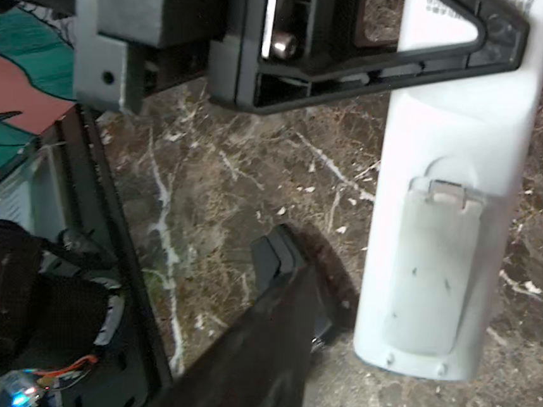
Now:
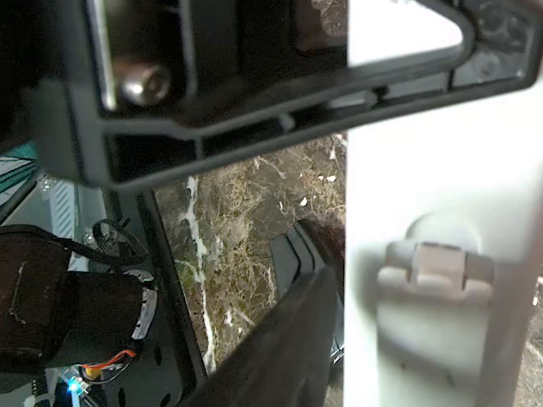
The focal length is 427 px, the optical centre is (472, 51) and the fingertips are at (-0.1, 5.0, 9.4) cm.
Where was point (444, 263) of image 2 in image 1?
[451, 190]
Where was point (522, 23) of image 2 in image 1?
[514, 28]
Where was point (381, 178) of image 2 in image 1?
[413, 129]
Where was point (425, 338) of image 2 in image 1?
[432, 247]
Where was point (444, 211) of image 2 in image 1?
[453, 156]
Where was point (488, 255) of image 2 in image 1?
[480, 190]
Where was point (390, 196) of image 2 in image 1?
[417, 143]
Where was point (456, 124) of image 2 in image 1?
[467, 94]
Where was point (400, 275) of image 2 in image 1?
[420, 197]
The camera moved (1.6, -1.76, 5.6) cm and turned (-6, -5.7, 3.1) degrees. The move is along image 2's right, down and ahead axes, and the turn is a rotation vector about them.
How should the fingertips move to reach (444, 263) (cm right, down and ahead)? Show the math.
Match in image 1: (451, 190)
Lens distortion: small
With the camera's turn undone = (451, 190) rotated by (6, 5.7, -3.1) degrees = (500, 142)
Parallax in y = 142 - 263 = -121 px
Pixels from centre = 142 - 51 = 91 px
Depth = (focal length × move down - pixels from centre × move ahead) / parallax = (427 × (-1.76) - 91 × 5.6) / (-121) = (-751.52 - 509.6) / (-121) = -1261.12 / (-121) = 10.4 cm
Right of the camera ≈ -0.7 cm
Down from the camera ≈ 4.8 cm
Offset = (right, down, depth) - fingertips = (-0.7, 4.8, 10.4) - (-0.1, 5.0, 9.4) = (-0.6, -0.2, 1.0) cm
Would the fingertips close on that exact spot? maybe
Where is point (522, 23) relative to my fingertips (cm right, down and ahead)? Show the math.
Match in image 1: (514, 28)
Lens distortion: small
With the camera's turn undone = (514, 28) rotated by (6, 5.7, -3.1) degrees = (556, -21)
Parallax in y = -21 - 23 = -44 px
Pixels from centre = -21 - 51 = -72 px
Depth = (focal length × move down - pixels from centre × move ahead) / parallax = (427 × (-1.76) - (-72) × 5.6) / (-44) = (-751.52 - (-403.2)) / (-44) = -348.32 / (-44) = 7.9 cm
Right of the camera = (x - centre x) × depth / focal length = (522 - 472) × 7.9 / 427 = 0.9 cm
Down from the camera = (y - centre y) × depth / focal length = (23 - 51) × 7.9 / 427 = -0.5 cm
Offset = (right, down, depth) - fingertips = (0.9, -0.5, 7.9) - (-0.1, 5.0, 9.4) = (1.0, -5.5, -1.5) cm
Would the fingertips close on that exact spot? no
